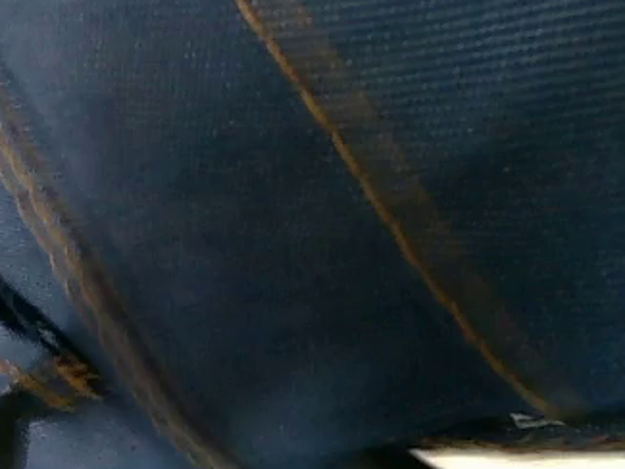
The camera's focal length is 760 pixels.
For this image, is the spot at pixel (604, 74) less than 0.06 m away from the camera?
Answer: no
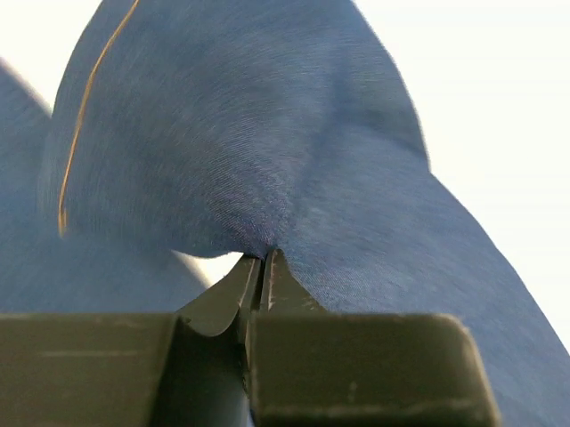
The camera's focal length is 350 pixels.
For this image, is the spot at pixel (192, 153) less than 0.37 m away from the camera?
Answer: yes
